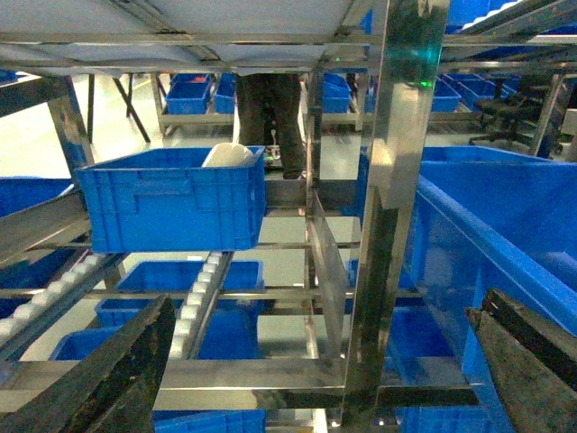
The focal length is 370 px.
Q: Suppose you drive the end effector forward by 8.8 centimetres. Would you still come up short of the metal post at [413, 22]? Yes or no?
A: Yes.
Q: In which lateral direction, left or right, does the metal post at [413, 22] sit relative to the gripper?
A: Right.
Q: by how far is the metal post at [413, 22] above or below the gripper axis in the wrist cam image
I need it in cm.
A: 6.4 centimetres up.
